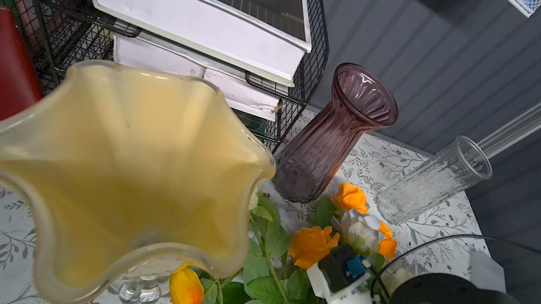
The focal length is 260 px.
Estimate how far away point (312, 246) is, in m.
0.36
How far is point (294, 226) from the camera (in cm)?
43.7
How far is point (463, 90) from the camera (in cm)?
61.0
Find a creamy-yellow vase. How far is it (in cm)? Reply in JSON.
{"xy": [115, 181], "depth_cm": 20.6}
